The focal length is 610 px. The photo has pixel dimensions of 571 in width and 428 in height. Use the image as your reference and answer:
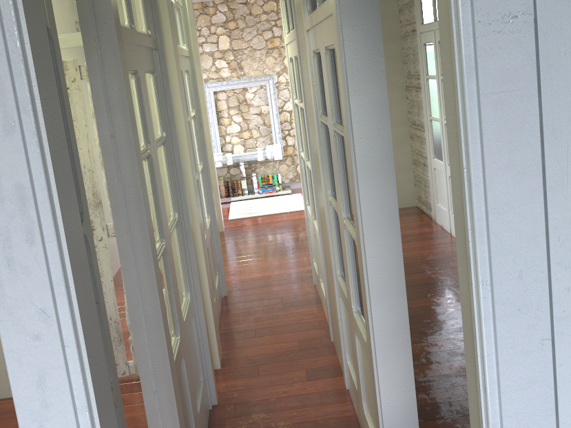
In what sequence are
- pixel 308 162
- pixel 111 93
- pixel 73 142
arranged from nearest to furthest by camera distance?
pixel 73 142, pixel 111 93, pixel 308 162

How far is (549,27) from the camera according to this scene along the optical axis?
95 cm

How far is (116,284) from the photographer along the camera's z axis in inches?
239

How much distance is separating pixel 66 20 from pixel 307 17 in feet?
11.1

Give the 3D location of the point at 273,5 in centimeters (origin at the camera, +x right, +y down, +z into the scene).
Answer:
(-17, -312, 892)

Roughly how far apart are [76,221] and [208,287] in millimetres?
2958

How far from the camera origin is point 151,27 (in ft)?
10.2

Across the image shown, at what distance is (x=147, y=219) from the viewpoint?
7.25 feet

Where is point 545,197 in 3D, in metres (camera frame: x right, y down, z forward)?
(0.43, -0.03, 1.02)

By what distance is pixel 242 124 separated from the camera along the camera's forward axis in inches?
366

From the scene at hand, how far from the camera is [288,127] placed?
9.36 meters

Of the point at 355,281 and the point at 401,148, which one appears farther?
the point at 401,148

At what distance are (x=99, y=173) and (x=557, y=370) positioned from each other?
5.67 metres

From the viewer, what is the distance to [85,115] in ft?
12.2

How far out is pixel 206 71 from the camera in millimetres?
9079

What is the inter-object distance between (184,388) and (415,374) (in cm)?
150

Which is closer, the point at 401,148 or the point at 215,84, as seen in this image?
the point at 401,148

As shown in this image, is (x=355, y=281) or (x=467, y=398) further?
(x=467, y=398)

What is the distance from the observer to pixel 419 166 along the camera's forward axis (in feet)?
23.6

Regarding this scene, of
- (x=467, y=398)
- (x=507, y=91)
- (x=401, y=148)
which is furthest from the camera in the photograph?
(x=401, y=148)

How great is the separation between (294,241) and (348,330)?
3452mm

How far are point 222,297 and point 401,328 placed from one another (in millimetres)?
3200

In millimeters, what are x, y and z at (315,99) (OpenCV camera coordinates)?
(165, -625, 3289)
